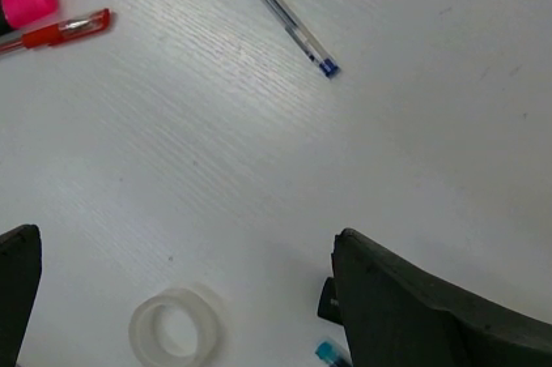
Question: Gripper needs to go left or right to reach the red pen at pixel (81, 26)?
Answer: Left.

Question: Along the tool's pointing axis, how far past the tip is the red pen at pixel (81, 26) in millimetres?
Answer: 203 millimetres.

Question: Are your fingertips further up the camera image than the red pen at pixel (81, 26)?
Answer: No.

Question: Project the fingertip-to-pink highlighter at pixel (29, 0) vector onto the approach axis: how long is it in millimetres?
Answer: 218 millimetres.

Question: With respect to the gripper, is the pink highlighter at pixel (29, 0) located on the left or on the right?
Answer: Left.

